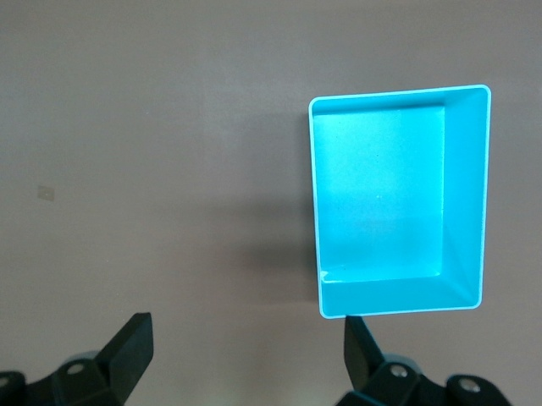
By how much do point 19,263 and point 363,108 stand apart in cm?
65.6

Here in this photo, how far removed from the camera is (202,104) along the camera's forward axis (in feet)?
1.739

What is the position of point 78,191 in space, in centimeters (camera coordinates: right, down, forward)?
(-33.4, -2.2, 55.8)

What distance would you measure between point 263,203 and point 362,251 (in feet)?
0.631

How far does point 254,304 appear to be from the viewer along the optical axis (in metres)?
0.592

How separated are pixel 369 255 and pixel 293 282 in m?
0.142

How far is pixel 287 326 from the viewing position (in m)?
0.599

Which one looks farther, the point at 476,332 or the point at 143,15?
the point at 476,332

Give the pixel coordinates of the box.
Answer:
(466,194)

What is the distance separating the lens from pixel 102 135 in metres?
0.540

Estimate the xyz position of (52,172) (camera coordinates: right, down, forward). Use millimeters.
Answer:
(-374, -53, 552)

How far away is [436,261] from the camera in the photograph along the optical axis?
57.3 centimetres

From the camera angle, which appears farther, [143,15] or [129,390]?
[143,15]

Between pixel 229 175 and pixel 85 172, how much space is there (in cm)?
24.5

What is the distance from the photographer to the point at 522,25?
19.83 inches

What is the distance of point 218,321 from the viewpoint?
598 mm

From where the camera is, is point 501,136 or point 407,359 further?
point 407,359

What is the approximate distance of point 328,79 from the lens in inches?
20.52
